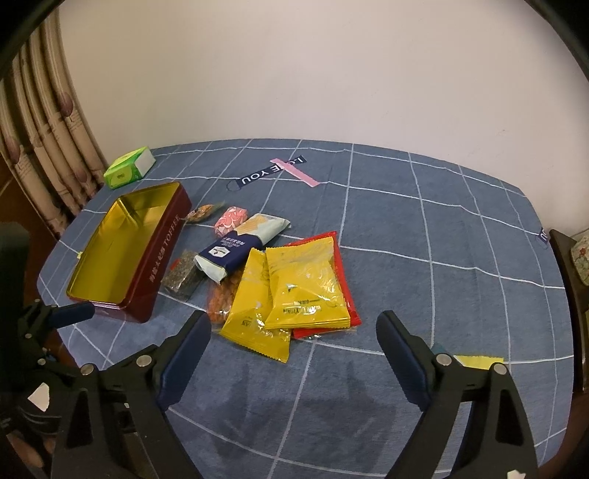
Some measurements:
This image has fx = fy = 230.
**Work out how far the yellow packets seen at [306, 287] is from the camera's viewpoint.**
Looks like 198 millimetres.

**Is the spot at [380, 222] more than 100 millimetres from where the picture was taken? True or false?**
true

**What's the z-distance of the spot at [437, 179] from the camera?**
The depth is 354 millimetres.

**Which one is less deep in the scene, the spot at [292, 98] or the spot at [424, 230]?**
The spot at [424, 230], I think.

